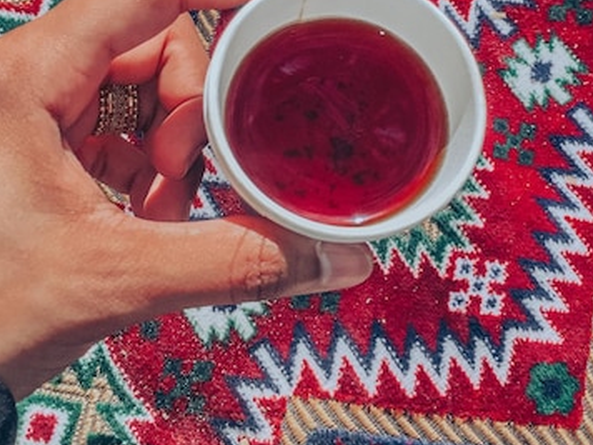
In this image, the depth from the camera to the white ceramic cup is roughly 41.5 cm.
